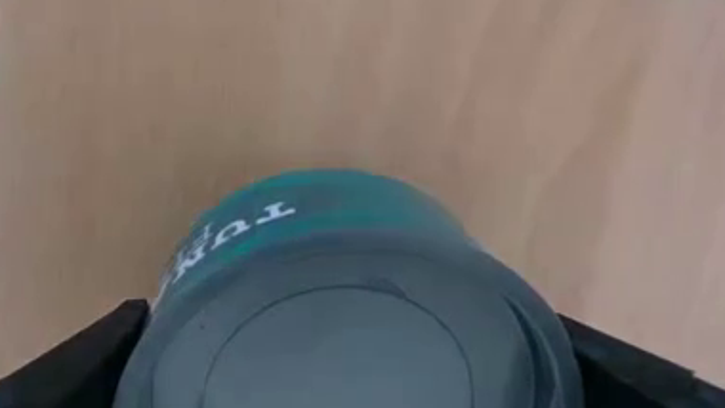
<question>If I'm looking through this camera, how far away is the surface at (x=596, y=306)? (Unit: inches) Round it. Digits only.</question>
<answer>6</answer>
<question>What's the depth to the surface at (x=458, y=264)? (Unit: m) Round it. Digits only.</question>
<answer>0.09</answer>
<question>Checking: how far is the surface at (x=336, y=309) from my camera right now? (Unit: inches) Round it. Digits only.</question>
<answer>3</answer>
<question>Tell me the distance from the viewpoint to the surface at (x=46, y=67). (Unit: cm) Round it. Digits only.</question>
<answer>12</answer>
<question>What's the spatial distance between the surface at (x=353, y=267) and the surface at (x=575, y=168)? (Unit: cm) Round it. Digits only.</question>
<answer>8</answer>
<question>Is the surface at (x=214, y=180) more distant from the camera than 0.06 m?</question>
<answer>Yep</answer>
